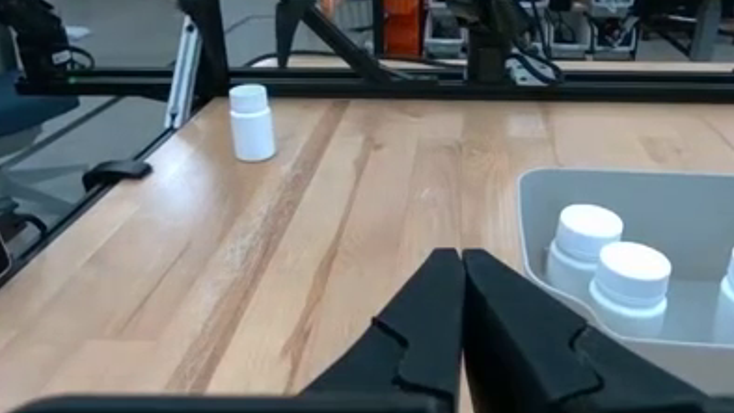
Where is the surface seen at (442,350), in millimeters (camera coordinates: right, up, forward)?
(9, -16, 68)

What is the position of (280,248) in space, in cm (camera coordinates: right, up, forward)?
(-6.2, -3.0, 44.7)

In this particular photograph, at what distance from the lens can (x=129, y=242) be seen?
1.515 feet

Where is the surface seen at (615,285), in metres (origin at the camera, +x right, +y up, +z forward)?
(0.121, -0.038, 0.290)

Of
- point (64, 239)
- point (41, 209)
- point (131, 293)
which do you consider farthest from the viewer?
point (41, 209)

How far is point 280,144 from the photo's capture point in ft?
2.009

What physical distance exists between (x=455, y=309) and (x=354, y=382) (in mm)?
22

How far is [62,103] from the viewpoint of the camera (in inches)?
71.05

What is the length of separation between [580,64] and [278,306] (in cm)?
57.8

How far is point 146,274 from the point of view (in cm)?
42.5

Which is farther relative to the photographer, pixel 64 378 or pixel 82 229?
pixel 82 229

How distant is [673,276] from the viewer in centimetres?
39.1

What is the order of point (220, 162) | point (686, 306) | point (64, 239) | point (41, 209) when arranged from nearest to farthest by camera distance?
point (686, 306) → point (64, 239) → point (41, 209) → point (220, 162)

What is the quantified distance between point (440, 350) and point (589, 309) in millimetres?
237

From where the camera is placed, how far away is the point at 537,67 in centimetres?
72.0

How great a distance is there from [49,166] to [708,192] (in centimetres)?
216.2

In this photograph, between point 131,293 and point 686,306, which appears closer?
point 686,306

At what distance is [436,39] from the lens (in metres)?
2.199

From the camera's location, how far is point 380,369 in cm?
6.4

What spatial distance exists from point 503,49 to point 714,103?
0.254 meters

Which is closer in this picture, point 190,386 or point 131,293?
point 190,386

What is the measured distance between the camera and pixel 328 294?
0.399 m

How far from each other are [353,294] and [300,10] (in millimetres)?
353
